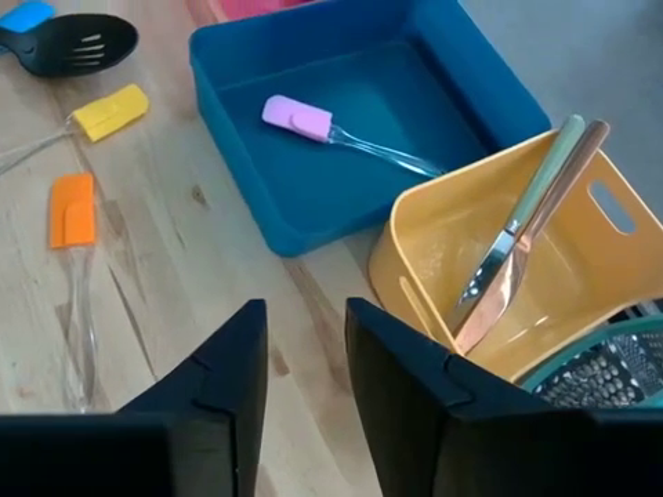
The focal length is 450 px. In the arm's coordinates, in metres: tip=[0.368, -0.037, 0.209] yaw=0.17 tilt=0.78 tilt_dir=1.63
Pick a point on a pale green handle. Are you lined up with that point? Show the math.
Pale green handle: at (572, 129)
Going straight down, the gripper lands at: (249, 399)
Error right in the picture ≈ 0.234 m
Error up in the picture ≈ 0.190 m
Picture right, in the arm's axes = (cos(yaw), sin(yaw)) = (cos(0.17), sin(0.17)) = (0.986, 0.169)
Picture up, in the arm's axes = (-sin(yaw), cos(yaw)) = (-0.169, 0.986)
Move = error right × picture right + error up × picture up = 0.234 × (0.986, 0.169) + 0.190 × (-0.169, 0.986) = (0.199, 0.227) m
Target = tip + move = (0.368, -0.037) + (0.199, 0.227) = (0.567, 0.190) m
Distance to move = √(0.199² + 0.227²) = 0.302 m
Lined up (within 0.02 m)? 0.302 ≥ 0.02, so no
